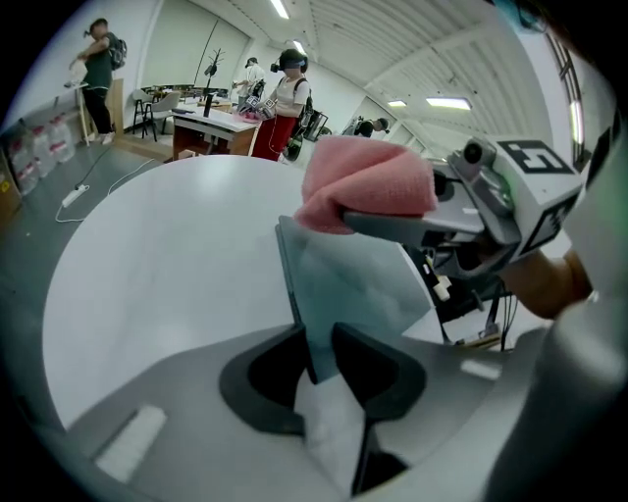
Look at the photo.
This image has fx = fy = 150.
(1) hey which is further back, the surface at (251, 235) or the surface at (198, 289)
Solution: The surface at (251, 235)
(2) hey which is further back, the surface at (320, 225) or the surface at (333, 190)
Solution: The surface at (320, 225)
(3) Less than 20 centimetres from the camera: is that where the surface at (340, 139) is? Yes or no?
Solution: Yes
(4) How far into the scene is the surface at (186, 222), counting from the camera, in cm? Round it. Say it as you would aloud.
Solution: Eleven centimetres
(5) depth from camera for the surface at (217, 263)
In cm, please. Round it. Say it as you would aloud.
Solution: Eleven centimetres
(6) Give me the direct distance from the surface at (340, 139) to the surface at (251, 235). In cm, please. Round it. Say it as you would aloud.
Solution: Twelve centimetres
